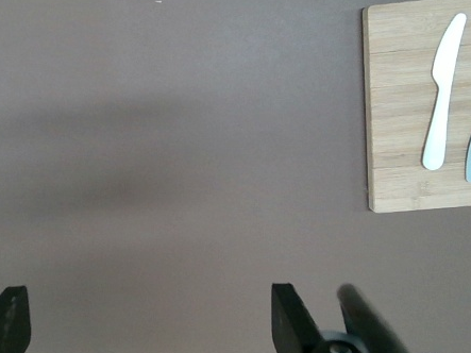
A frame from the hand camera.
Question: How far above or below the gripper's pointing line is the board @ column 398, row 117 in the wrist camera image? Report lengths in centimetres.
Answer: up by 5.1 centimeters

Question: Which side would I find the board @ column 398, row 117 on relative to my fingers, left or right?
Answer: right

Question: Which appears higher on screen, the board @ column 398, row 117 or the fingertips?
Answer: the board @ column 398, row 117

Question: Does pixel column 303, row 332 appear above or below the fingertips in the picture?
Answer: below

